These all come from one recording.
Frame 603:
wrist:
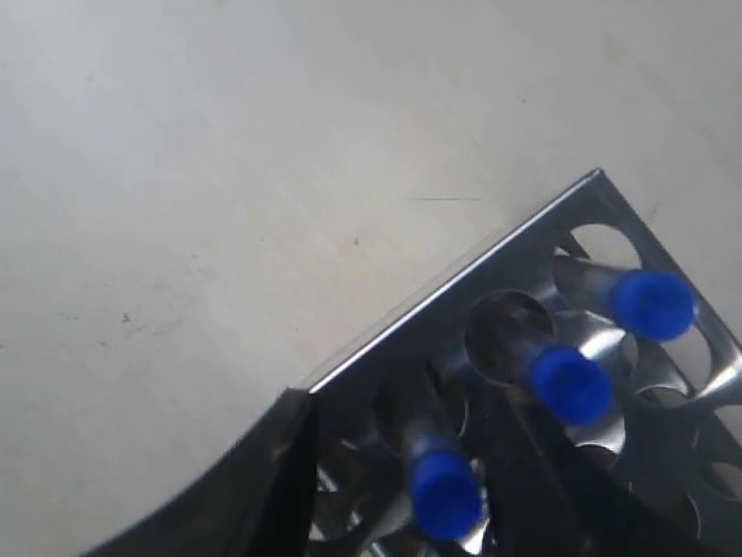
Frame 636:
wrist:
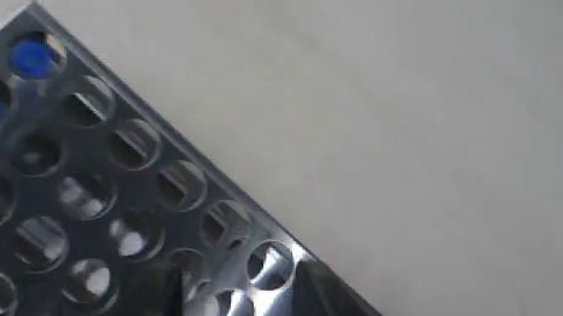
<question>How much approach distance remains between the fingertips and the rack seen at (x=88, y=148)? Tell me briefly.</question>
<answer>12 cm ahead.</answer>
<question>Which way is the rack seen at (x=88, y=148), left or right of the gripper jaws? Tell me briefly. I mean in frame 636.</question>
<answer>From what I can see, left.</answer>
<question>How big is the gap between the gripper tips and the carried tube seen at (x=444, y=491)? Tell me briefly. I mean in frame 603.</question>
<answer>The carried tube seen at (x=444, y=491) is 2 cm away.</answer>
